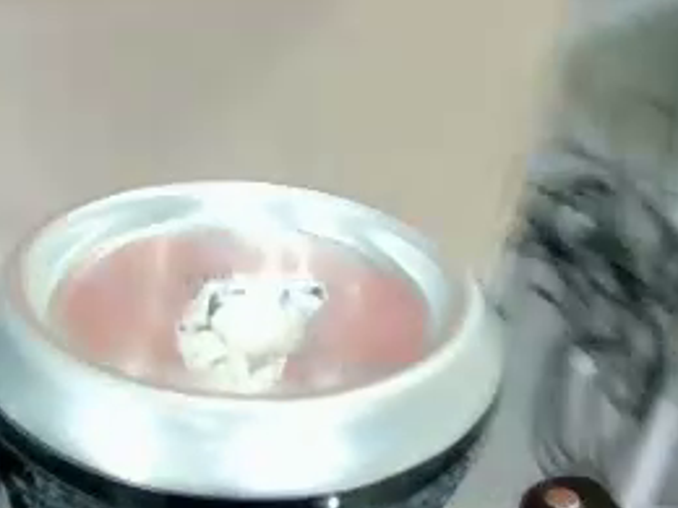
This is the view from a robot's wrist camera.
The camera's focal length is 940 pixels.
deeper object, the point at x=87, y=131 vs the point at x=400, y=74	point at x=400, y=74
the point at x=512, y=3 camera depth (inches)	17.7
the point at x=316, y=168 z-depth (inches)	15.7
